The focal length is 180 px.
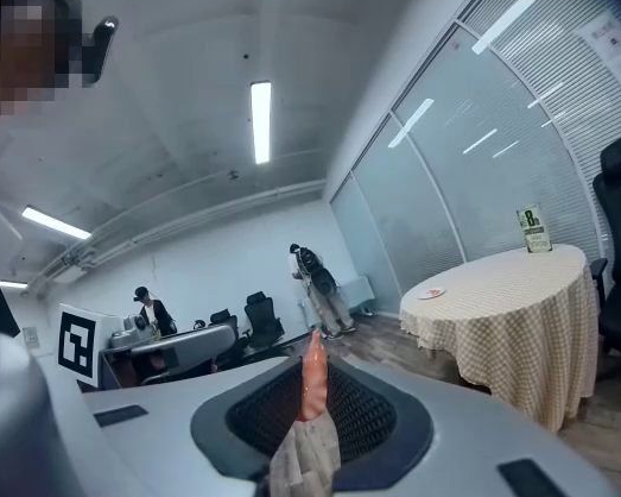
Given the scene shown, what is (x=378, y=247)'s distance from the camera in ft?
8.420

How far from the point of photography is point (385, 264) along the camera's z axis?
2501 millimetres

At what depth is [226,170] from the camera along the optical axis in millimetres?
2472

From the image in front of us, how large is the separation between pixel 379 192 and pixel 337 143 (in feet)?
3.719

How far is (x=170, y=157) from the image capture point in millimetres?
2481

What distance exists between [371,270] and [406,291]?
2.587 ft

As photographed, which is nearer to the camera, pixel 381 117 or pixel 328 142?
pixel 381 117

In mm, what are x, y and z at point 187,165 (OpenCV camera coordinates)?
(-2216, -1539, 2799)

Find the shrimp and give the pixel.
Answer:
(312, 375)

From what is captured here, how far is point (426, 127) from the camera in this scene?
1.309m

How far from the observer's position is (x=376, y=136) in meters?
1.911

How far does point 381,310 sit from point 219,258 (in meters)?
3.153

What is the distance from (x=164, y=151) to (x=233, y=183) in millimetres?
1377

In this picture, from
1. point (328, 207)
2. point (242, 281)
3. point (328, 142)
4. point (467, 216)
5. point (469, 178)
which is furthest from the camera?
point (328, 207)

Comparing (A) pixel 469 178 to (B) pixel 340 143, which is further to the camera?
(B) pixel 340 143

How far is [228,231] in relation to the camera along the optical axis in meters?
3.405

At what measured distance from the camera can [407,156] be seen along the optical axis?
64.14 inches

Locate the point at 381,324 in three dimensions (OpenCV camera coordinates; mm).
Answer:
(1109, 1153, 2517)
